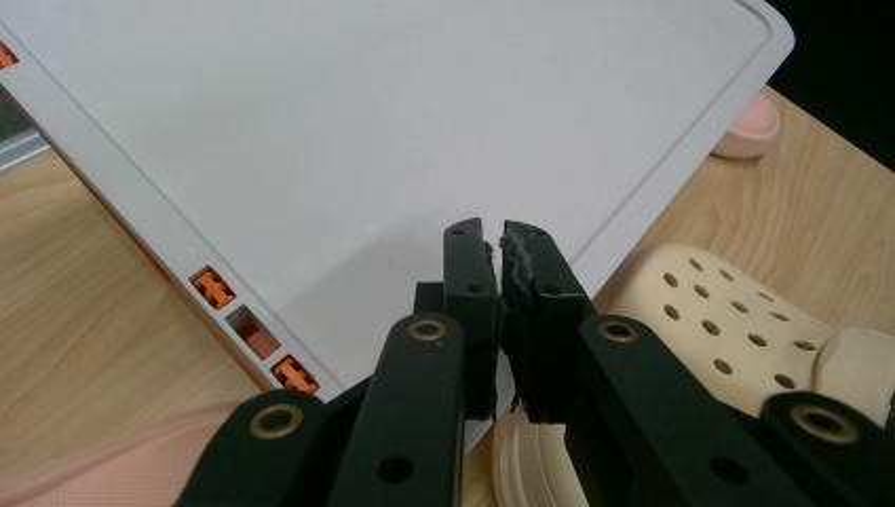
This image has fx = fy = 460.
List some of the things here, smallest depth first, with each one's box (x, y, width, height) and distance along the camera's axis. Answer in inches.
white plastic board: [0, 0, 792, 399]; 4.6 in
pink plastic object: [0, 403, 236, 104]; 8.1 in
pink plastic object: [711, 93, 70, 65]; 15.4 in

